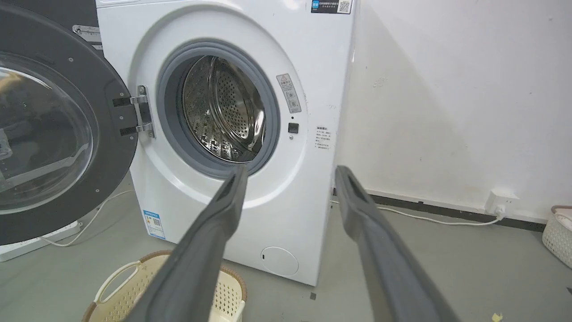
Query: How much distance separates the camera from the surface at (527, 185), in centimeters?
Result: Estimated at 83.2 cm.
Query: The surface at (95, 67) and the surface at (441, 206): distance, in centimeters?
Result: Close to 128.1 cm.
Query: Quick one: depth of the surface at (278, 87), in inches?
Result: Roughly 18.0 in.
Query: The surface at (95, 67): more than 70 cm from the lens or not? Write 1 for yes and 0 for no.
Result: 0
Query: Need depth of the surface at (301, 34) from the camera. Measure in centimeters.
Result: 39.1 cm or so.
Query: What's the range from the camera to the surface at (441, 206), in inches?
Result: Its depth is about 37.6 in.
